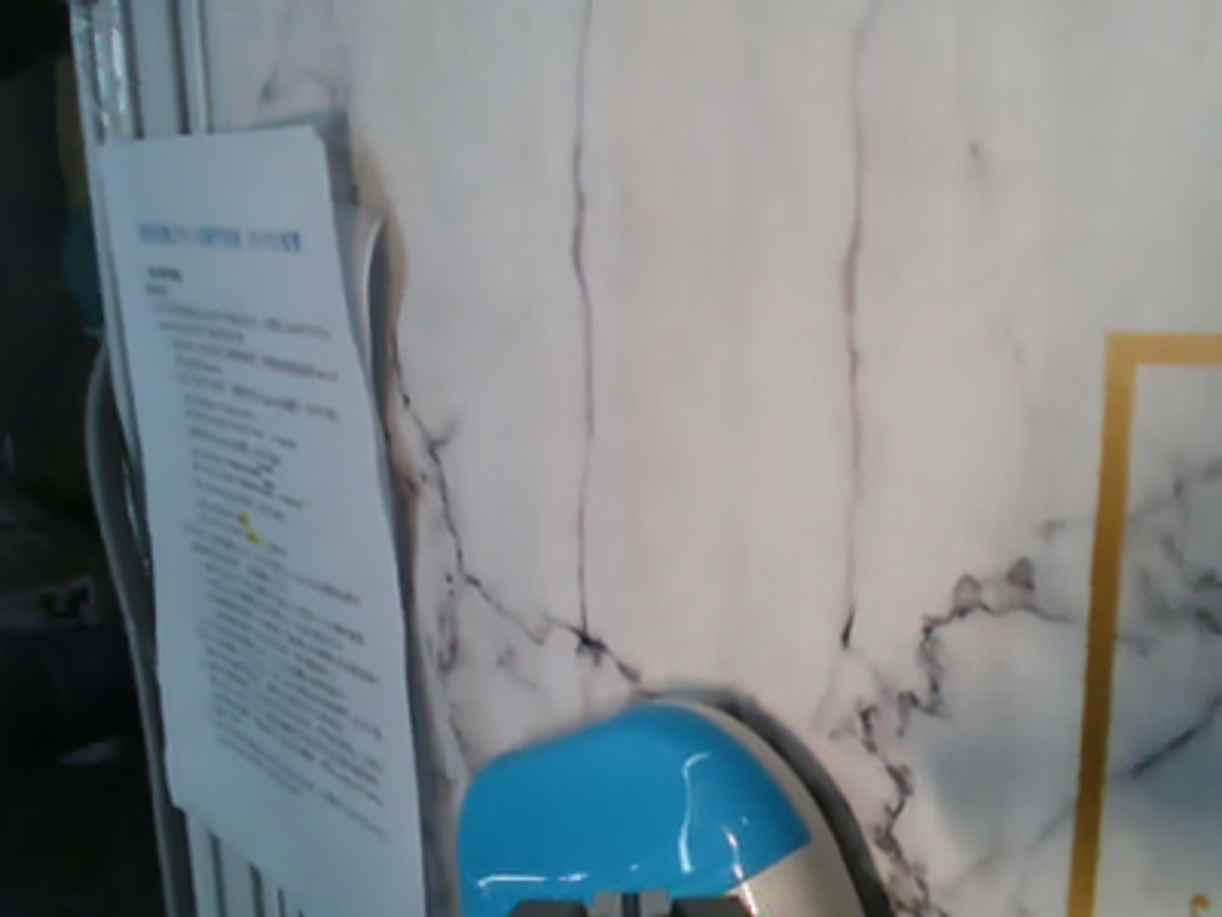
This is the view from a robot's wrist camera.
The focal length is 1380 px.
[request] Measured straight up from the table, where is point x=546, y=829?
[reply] It's 2.4 cm up.
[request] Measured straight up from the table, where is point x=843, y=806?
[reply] It's 0.0 cm up.
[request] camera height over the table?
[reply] It's 22.2 cm up.
